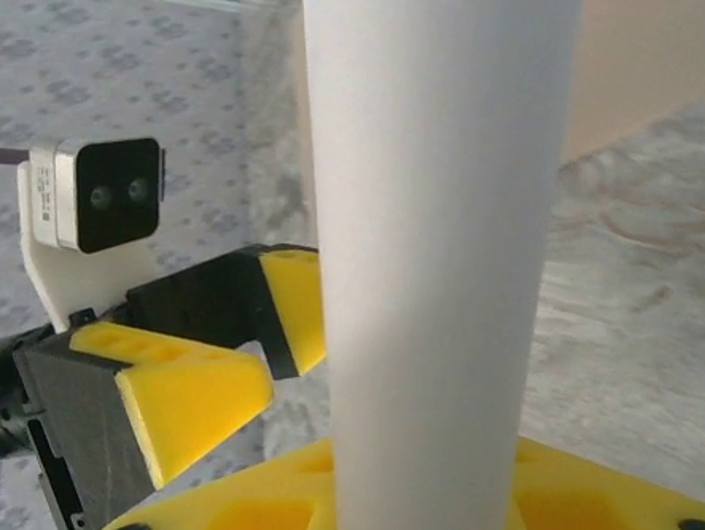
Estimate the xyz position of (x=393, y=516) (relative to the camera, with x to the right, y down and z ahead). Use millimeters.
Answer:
(4, 24, 62)

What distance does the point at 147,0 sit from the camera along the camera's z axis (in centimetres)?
90.1

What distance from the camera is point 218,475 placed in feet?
2.831

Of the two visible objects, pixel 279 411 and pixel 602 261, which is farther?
pixel 279 411

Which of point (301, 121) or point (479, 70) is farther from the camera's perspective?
point (301, 121)

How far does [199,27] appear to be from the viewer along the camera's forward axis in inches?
36.54

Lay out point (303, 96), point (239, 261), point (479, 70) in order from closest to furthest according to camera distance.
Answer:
point (479, 70)
point (239, 261)
point (303, 96)

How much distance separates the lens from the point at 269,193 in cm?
78.8

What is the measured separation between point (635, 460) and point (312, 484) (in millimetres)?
263

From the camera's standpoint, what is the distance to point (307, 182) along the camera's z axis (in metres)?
0.669

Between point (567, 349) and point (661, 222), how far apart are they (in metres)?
0.090

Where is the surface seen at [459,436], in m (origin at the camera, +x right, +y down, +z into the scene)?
(0.010, 0.016, 0.058)

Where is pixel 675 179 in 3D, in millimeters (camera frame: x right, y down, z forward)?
(142, -38, 260)

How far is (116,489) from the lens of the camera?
18.7cm

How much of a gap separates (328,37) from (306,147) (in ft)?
2.078

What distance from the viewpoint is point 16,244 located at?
2.624 feet

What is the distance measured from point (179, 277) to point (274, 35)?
1.880 ft

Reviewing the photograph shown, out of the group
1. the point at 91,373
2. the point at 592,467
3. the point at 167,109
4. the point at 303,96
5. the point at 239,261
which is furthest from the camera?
the point at 167,109

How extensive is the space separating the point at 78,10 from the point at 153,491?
858 millimetres

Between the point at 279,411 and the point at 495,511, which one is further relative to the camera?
the point at 279,411

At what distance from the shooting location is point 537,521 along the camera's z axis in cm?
7.1

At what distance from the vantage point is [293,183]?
2.319 ft

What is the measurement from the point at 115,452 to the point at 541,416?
24.1cm
